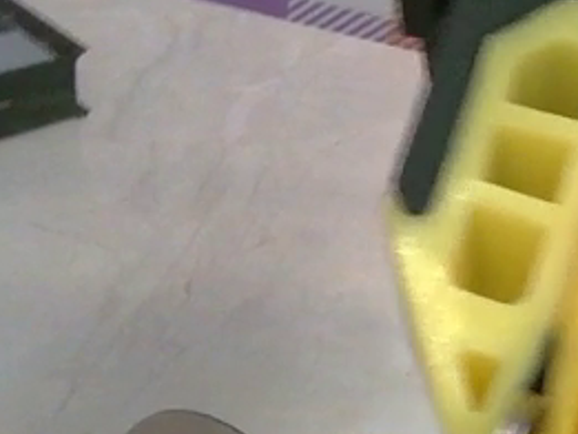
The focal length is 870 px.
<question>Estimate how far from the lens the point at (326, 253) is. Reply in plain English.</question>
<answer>The distance from the camera to the point at (326, 253) is 435 mm.</answer>
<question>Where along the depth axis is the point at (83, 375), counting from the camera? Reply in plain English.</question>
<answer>Looking through the camera, the point at (83, 375) is about 361 mm away.</answer>
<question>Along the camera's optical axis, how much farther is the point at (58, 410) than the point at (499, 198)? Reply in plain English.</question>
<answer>The difference in camera distance, the point at (58, 410) minus the point at (499, 198), is 244 mm.</answer>
